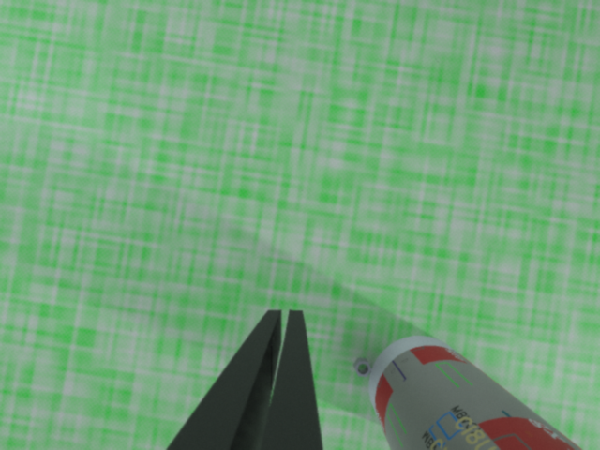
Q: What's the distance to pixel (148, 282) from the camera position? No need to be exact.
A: About 18 centimetres
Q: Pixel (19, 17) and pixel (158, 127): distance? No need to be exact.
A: About 12 centimetres
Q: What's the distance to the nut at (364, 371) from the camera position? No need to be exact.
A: About 18 centimetres
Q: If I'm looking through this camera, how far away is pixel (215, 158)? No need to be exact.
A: About 18 centimetres
